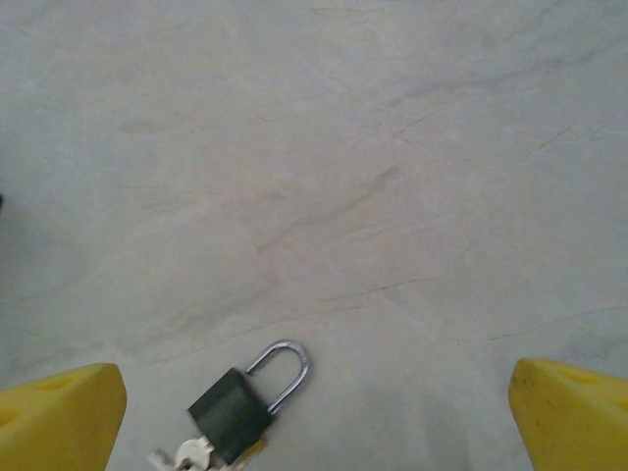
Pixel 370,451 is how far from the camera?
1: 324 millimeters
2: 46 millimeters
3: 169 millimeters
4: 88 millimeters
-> 3
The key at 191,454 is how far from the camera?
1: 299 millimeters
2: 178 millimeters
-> 2
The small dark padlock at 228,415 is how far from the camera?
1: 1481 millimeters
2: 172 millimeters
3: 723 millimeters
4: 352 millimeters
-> 2
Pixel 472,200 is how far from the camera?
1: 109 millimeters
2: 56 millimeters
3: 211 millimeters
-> 3
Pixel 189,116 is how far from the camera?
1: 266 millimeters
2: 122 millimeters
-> 1
